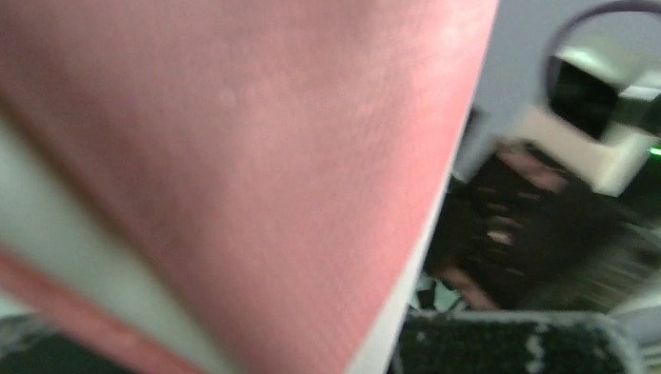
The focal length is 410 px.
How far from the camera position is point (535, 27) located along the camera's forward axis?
0.584 meters

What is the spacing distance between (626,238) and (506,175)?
64 mm

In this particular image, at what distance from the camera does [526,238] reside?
21.9cm

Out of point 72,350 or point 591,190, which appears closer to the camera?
point 72,350

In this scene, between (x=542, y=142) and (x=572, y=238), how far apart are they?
55mm

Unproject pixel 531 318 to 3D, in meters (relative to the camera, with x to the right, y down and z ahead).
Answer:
(0.017, 0.011, 0.034)

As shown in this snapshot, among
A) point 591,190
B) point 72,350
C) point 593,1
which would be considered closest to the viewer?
point 72,350

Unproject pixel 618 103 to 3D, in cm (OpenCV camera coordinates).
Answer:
(13.4, -3.9, 19.1)

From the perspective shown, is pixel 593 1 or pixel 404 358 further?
pixel 593 1

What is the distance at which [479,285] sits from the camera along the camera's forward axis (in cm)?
23.5

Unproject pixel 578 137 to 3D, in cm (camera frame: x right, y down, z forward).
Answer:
(13.0, -2.6, 21.6)

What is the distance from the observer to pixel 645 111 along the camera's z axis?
0.622 feet

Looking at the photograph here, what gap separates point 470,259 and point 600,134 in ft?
0.308

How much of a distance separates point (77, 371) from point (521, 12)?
0.667m

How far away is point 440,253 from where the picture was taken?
252mm

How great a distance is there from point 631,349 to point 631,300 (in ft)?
0.623

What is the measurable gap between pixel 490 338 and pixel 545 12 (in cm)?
65.9

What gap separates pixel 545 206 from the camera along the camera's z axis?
21.5 centimetres

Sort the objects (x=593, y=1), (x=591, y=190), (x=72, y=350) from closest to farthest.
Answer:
(x=72, y=350) → (x=591, y=190) → (x=593, y=1)

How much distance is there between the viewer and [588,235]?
19.8 cm

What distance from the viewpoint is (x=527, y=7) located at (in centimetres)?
56.9

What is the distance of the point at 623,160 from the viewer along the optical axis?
0.210 meters

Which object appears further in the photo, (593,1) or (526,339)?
(593,1)
